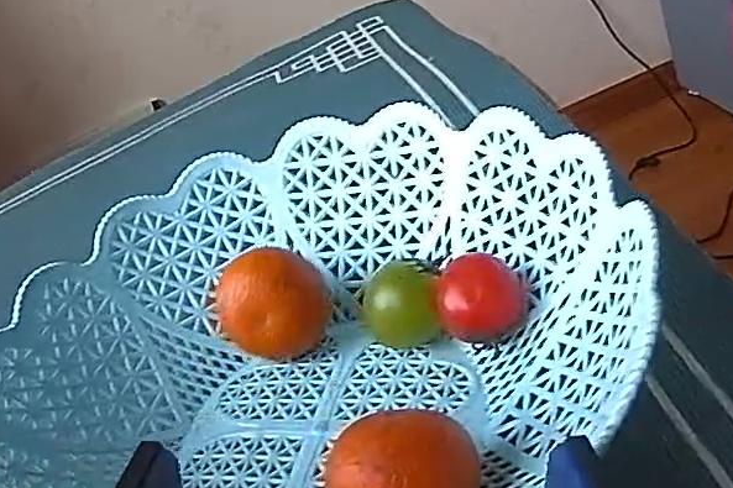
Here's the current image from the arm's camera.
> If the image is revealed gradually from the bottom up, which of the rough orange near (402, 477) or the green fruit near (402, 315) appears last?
The green fruit.
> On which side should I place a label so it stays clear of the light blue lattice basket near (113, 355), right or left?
Right.
